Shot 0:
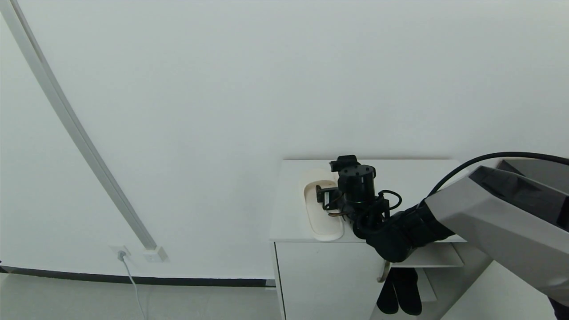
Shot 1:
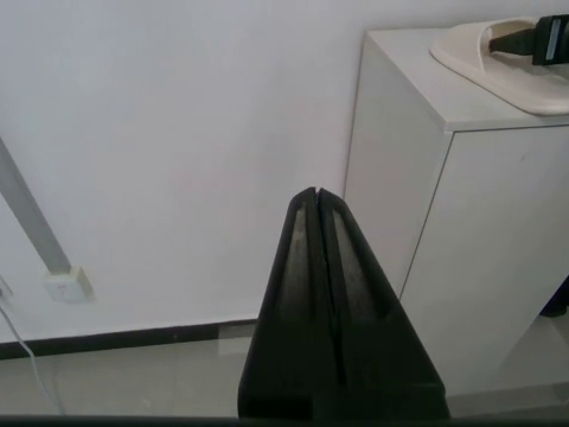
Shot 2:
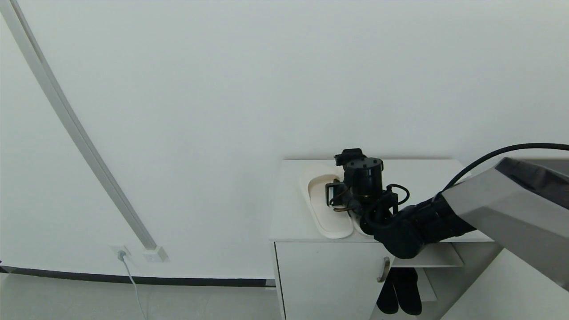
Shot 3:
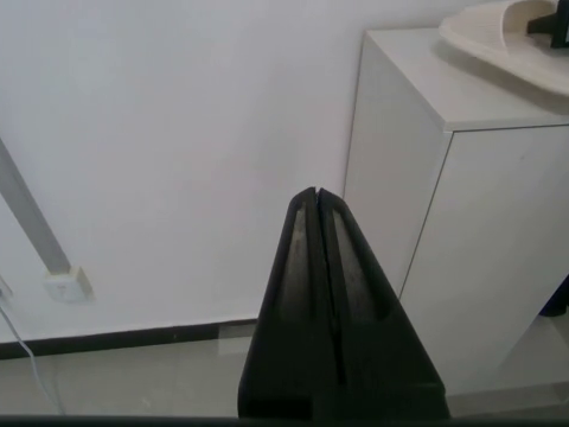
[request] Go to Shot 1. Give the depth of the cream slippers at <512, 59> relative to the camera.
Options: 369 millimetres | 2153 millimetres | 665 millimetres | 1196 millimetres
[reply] 369 millimetres
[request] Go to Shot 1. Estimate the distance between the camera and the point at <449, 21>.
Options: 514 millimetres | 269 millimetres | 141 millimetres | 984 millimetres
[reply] 514 millimetres
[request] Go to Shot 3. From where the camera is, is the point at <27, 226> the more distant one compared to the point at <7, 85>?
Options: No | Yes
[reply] Yes
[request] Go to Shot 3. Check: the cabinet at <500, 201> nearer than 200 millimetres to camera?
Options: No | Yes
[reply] No
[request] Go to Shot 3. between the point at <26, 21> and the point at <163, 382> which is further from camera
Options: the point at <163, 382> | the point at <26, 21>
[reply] the point at <163, 382>
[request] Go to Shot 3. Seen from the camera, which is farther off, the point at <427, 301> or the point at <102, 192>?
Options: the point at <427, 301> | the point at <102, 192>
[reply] the point at <102, 192>
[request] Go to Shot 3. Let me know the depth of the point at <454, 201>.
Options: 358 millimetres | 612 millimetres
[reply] 358 millimetres
